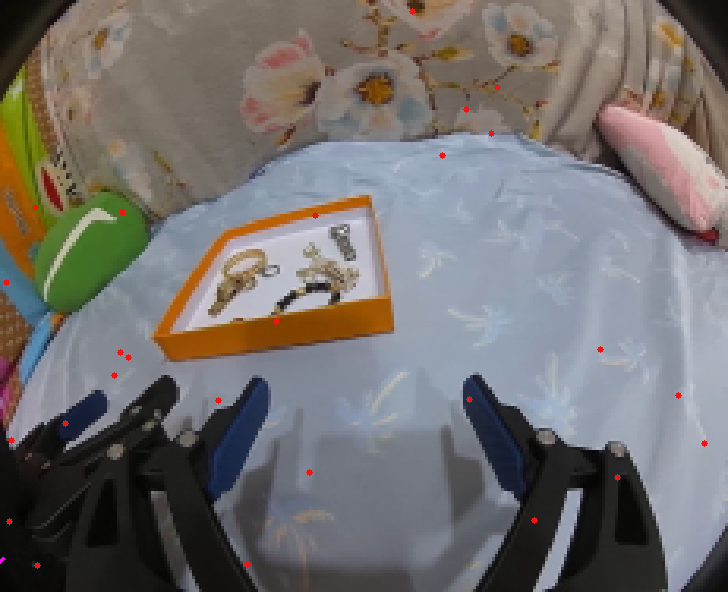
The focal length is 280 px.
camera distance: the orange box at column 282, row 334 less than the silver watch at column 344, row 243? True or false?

true

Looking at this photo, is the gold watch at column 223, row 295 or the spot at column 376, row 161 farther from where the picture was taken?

the spot at column 376, row 161

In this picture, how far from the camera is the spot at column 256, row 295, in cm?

26.7cm

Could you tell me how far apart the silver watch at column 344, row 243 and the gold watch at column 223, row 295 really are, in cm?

13.8cm

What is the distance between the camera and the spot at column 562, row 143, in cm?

42.3cm

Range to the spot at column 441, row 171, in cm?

39.5cm

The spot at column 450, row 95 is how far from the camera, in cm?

41.5cm

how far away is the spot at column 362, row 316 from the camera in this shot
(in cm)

18.7cm

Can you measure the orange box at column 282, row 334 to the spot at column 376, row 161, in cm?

36.3cm

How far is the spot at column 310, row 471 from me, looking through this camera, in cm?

13.0cm

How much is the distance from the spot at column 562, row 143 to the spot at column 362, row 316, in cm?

60.7cm

